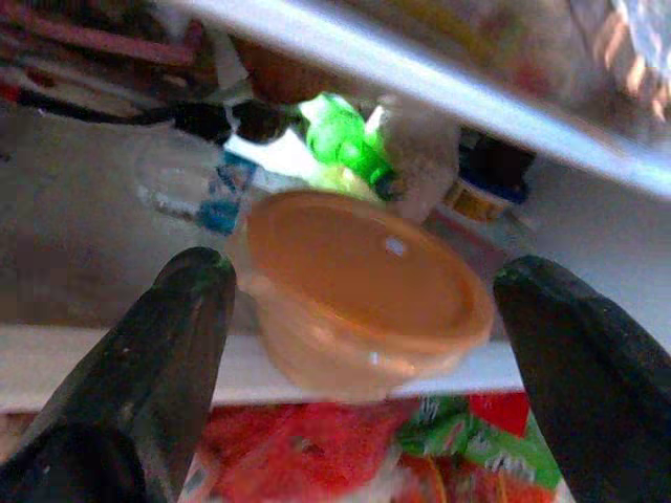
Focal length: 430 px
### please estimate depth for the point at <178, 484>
Depth: 0.069 m.

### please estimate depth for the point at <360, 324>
Depth: 0.174 m.

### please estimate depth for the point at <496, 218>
Depth: 0.484 m.

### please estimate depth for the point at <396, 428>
Depth: 0.352 m.

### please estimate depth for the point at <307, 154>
Depth: 0.443 m.

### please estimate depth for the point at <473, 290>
Depth: 0.232 m.

